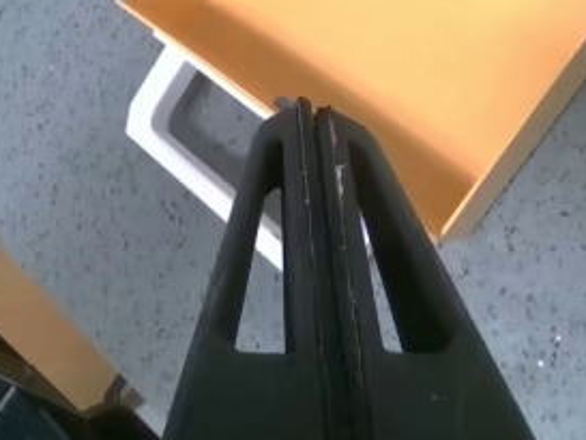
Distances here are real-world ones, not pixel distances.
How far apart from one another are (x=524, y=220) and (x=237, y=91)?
141 mm

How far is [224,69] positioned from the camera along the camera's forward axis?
0.33m

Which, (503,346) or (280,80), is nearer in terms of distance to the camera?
(503,346)

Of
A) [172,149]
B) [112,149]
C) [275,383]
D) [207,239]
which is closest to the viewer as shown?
[275,383]

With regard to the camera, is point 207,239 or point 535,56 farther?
point 207,239

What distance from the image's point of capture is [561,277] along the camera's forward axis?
1.013 feet

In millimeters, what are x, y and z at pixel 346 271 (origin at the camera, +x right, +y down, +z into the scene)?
(7, 7, 93)

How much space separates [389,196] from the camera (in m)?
0.11

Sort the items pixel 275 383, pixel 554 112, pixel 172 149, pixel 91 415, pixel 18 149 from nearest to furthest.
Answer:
pixel 275 383 < pixel 554 112 < pixel 172 149 < pixel 18 149 < pixel 91 415

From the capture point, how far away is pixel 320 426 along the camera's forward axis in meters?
0.08

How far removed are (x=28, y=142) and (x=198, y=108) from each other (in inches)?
4.86

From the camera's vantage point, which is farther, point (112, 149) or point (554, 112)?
point (112, 149)

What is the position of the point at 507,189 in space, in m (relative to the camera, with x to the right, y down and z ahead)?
(0.096, -0.014, 0.319)

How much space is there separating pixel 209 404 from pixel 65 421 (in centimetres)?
43.9

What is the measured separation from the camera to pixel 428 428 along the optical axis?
0.248ft

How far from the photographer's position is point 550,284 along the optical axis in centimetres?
31.0

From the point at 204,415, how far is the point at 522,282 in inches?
10.33

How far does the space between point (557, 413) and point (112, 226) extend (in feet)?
0.81

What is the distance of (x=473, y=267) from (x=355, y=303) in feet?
0.80

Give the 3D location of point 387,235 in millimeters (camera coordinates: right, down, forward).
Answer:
(14, 2, 104)

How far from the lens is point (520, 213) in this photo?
316 mm

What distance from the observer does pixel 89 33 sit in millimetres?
418

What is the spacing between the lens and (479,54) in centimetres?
32.5
